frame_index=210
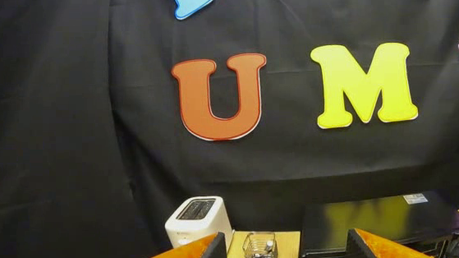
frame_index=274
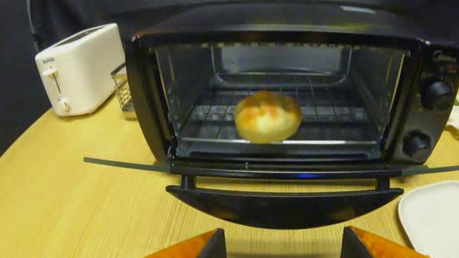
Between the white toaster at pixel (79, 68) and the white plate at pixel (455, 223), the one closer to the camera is the white plate.
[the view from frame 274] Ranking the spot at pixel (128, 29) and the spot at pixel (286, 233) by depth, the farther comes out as the spot at pixel (128, 29).
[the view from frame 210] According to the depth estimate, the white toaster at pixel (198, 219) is 59 cm from the camera.
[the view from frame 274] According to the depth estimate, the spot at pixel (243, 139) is 30 cm from the camera.
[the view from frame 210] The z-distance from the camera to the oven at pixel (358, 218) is 44 cm.
